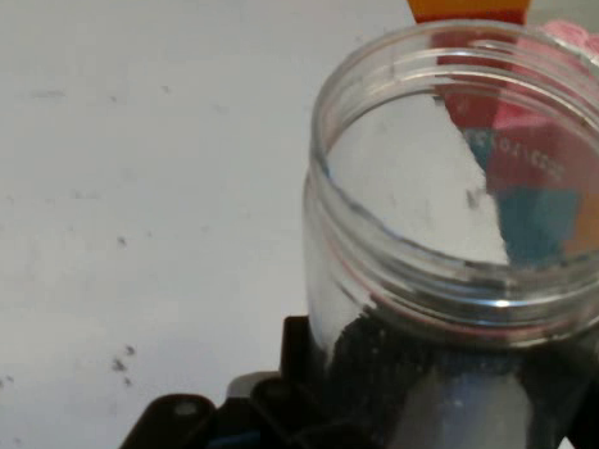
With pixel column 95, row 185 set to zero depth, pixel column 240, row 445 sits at -0.382 m.
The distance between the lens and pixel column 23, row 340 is 0.432 m.
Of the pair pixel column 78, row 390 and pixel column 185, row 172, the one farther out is pixel column 185, row 172.
